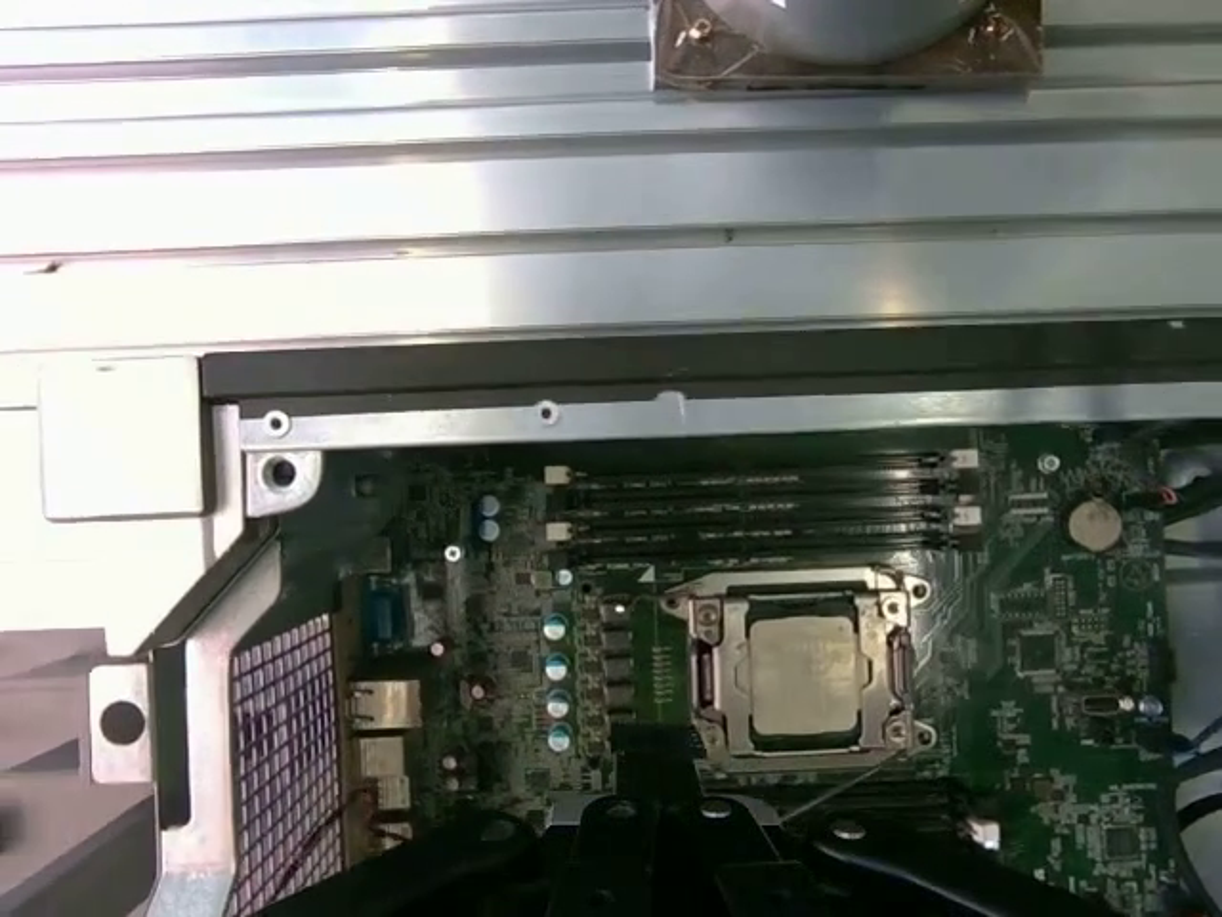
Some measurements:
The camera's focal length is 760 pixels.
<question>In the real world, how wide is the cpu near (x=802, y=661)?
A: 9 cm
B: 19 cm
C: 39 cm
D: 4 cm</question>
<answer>D</answer>
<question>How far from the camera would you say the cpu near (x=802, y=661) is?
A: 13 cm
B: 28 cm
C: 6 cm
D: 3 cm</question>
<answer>B</answer>
